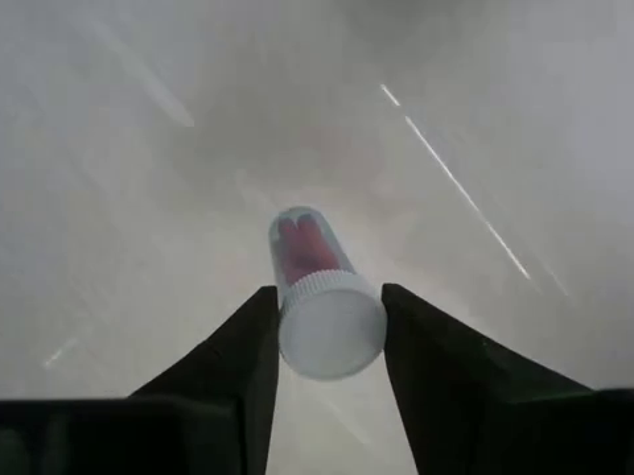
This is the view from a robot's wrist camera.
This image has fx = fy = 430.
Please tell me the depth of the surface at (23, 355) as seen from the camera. 25.3 centimeters
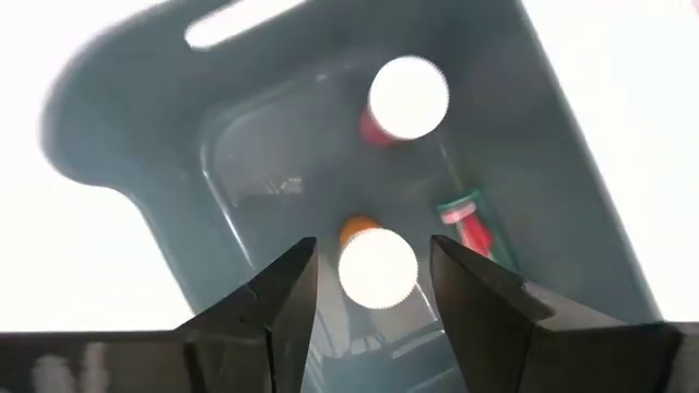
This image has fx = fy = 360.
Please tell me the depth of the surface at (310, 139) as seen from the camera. 17.7 centimeters
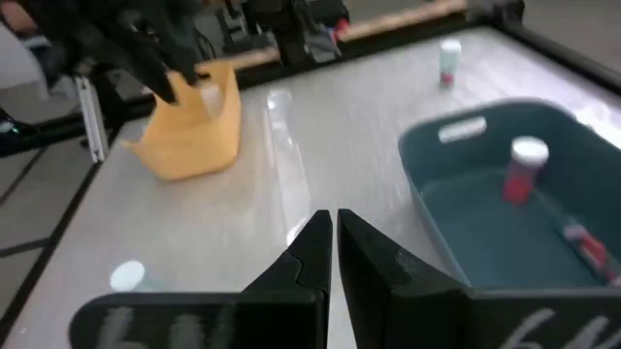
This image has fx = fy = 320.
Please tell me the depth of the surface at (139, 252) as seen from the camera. 36.1 centimeters
